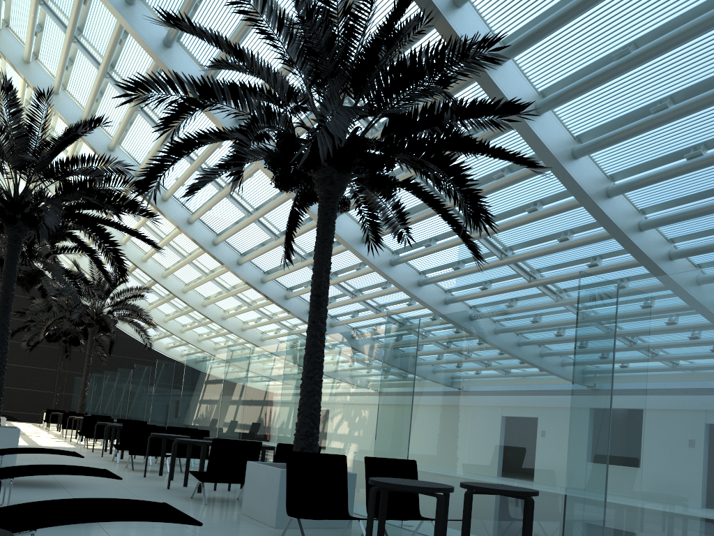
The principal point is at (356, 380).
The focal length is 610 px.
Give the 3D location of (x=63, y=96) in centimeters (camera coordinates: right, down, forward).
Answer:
(-809, -783, 1674)

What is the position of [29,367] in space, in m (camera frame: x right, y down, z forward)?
(-17.63, -0.74, 32.74)

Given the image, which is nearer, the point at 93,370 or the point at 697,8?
the point at 697,8

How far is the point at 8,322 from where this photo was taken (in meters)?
10.8

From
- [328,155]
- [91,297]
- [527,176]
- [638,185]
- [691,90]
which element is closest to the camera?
[328,155]

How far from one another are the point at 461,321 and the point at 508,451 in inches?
66.7

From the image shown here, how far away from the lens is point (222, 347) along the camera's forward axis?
30.4 meters

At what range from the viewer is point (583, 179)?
9538 mm

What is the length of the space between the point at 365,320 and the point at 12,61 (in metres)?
11.9

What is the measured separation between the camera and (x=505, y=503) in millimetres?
6161

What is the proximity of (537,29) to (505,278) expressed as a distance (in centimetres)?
684

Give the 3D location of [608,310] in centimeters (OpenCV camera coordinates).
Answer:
(218, -61, 528)

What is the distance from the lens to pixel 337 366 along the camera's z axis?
941 centimetres

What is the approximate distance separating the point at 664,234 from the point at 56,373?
28665mm

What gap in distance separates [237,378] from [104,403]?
1421cm

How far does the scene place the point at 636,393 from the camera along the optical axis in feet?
16.7

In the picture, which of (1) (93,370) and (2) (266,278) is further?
(1) (93,370)

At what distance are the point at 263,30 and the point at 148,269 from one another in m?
18.5

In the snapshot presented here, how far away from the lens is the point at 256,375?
1213 cm

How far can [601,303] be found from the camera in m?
5.23

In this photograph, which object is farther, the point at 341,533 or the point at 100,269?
the point at 100,269

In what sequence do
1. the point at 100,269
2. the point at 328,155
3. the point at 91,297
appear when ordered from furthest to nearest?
the point at 91,297 > the point at 100,269 > the point at 328,155

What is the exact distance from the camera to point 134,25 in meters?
11.9
